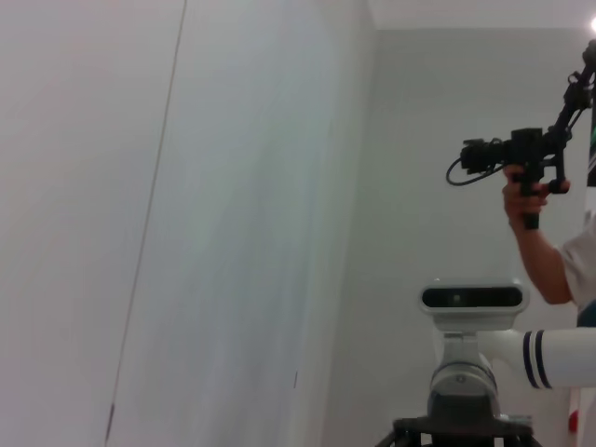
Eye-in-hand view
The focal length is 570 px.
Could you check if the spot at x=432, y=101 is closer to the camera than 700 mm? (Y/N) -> N
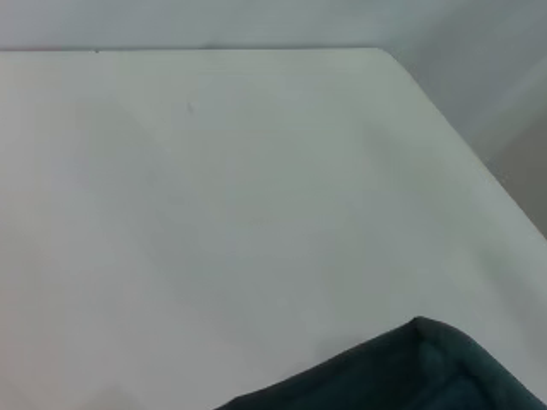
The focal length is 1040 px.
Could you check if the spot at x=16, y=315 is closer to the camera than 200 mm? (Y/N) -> N
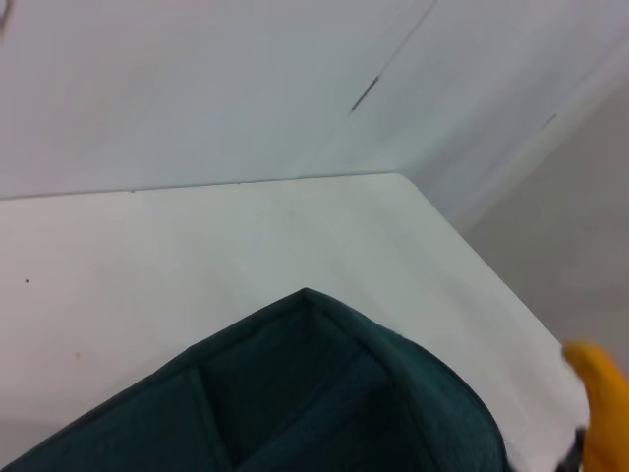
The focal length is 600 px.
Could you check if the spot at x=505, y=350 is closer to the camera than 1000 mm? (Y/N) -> Y
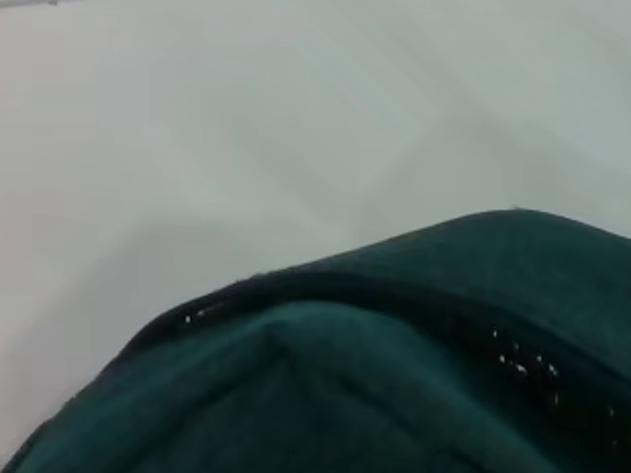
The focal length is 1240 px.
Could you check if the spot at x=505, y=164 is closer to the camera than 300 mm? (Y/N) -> N
